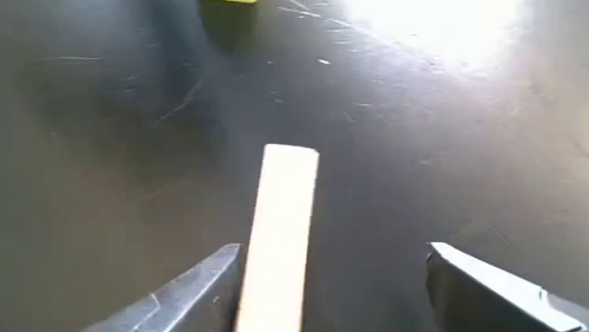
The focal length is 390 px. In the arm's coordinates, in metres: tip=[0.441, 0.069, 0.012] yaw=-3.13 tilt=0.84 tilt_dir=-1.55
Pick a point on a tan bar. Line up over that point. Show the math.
Tan bar: pixel (276, 258)
Going straight down, the gripper lands at: (336, 273)
Gap right in the picture ~ -0.017 m
Gap up in the picture ~ -0.004 m
Picture right, in the arm's axes = (cos(yaw), sin(yaw)) = (cos(-3.13), sin(-3.13)) = (-1.000, -0.012)
Picture up, in the arm's axes = (-sin(yaw), cos(yaw)) = (0.012, -1.000)
Move = gap right * picture right + gap up * picture up = -0.017 * (-1.000, -0.012) + (-0.004) * (0.012, -1.000) = (0.017, 0.004) m
Goal = tip + move = (0.441, 0.069) + (0.017, 0.004) = (0.458, 0.073) m
Distance to move = sqrt(0.017**2 + 0.004**2) = 0.017 m
Already lined up (within 0.02 m)? 0.017 < 0.02, so yes
